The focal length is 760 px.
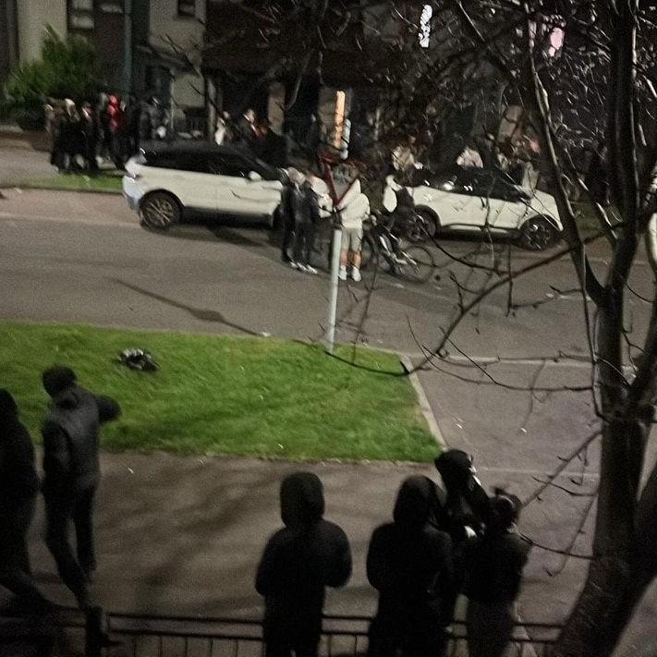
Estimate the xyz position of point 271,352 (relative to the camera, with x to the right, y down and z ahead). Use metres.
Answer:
(-0.68, 0.28, 9.04)

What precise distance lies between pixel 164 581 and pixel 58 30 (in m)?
28.0

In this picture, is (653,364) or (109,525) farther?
(109,525)

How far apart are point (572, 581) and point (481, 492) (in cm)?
171

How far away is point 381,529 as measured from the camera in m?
3.79

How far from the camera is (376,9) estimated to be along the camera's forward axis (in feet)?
48.4

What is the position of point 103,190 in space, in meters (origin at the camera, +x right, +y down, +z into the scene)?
(-5.28, -3.23, 17.91)

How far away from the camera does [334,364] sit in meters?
8.74

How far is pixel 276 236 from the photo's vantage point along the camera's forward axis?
15.6 m

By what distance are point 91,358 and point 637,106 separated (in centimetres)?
617

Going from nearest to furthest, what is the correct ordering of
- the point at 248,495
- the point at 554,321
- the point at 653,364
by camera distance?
the point at 653,364 < the point at 248,495 < the point at 554,321

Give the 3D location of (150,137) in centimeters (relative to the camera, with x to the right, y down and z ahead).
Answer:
(-444, -476, 1903)

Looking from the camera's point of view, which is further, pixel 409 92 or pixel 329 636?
pixel 409 92

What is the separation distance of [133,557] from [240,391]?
9.61ft

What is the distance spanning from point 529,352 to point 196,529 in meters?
5.83

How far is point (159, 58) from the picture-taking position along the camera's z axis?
7535 millimetres

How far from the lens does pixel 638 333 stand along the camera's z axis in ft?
36.3

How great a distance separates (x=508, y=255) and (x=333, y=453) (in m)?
3.23

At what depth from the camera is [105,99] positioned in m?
20.0

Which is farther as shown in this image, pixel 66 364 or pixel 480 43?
pixel 66 364

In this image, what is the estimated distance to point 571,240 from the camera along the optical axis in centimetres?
378

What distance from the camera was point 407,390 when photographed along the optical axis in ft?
27.4

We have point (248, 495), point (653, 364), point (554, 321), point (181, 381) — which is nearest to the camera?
point (653, 364)
